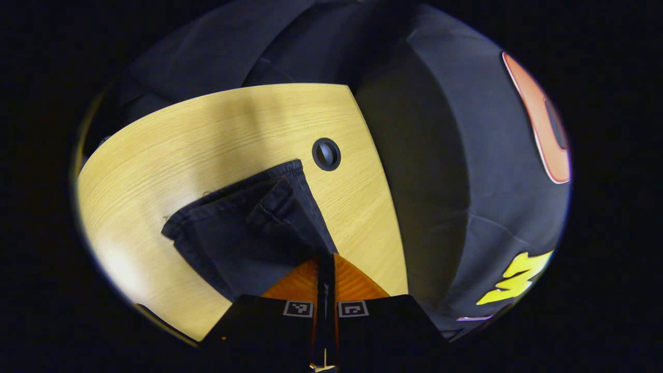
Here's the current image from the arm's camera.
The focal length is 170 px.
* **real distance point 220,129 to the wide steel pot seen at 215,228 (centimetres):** Not visible
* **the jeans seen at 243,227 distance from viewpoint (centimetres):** 15.9
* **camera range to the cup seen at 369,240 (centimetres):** Cup not found
